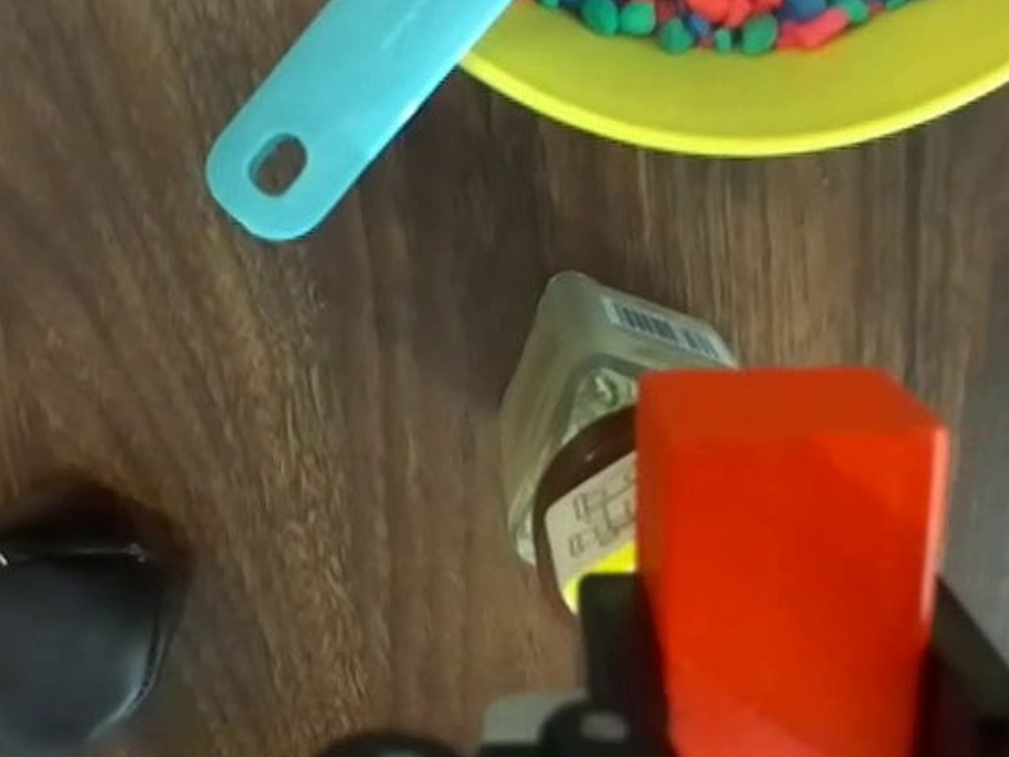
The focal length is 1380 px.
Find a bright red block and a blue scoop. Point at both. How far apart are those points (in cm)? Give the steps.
Bright red block: at (796, 557), depth ≈ 14.5 cm
Blue scoop: at (381, 48), depth ≈ 22.2 cm
Gap in the image plane ≈ 9.3 cm
Depth gap = 22.2 - 14.5 = 7.7 cm
Straight-line distance = sqrt(gap in the image plane^2 + depth gap^2) = sqrt(9.3^2 + 7.7^2) = 12.1 cm
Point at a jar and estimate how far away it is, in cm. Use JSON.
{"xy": [547, 386], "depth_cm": 27.1}
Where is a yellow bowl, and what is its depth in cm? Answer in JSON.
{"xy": [777, 112], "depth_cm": 24.5}
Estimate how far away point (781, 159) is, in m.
0.316
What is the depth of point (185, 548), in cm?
34.6
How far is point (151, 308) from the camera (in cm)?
32.2
